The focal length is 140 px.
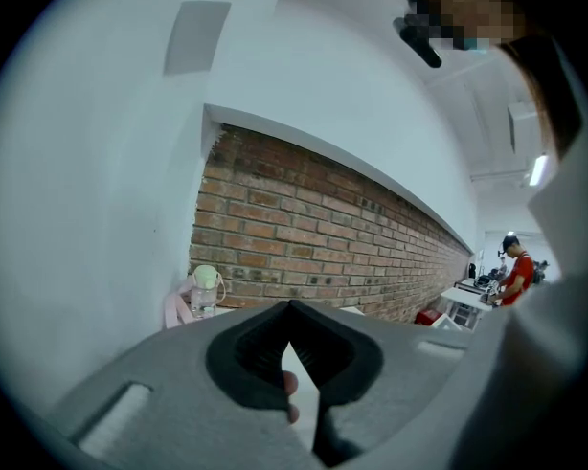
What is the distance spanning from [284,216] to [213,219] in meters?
0.264

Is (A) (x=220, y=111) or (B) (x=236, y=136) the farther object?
(B) (x=236, y=136)

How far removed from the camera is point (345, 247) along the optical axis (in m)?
0.673

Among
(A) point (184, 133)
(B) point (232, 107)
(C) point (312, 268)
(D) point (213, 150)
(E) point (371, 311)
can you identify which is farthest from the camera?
(E) point (371, 311)

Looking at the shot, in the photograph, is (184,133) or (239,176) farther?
(239,176)

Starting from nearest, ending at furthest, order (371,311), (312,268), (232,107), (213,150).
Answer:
(232,107) → (213,150) → (312,268) → (371,311)

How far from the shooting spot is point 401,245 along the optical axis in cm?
85.9

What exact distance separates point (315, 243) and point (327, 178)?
29.2 centimetres

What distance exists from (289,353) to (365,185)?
0.789 metres

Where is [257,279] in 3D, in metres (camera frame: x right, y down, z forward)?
(-0.141, 0.174, 0.534)

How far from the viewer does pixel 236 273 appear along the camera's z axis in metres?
0.504

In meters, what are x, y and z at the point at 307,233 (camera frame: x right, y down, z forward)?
(0.058, -0.008, 0.594)

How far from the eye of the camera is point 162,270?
289mm

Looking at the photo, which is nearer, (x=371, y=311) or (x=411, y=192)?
(x=411, y=192)

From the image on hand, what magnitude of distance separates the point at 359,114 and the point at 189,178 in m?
0.675

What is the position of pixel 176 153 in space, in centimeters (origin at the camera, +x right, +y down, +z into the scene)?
(-27.9, -19.4, 25.6)

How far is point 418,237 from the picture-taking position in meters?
0.947

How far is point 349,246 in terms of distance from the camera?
0.681 m

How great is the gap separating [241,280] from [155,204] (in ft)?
1.263

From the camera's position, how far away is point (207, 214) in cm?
45.2

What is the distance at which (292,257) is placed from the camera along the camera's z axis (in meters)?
0.579

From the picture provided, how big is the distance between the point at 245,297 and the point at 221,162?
0.517 m

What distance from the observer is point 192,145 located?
0.324 meters
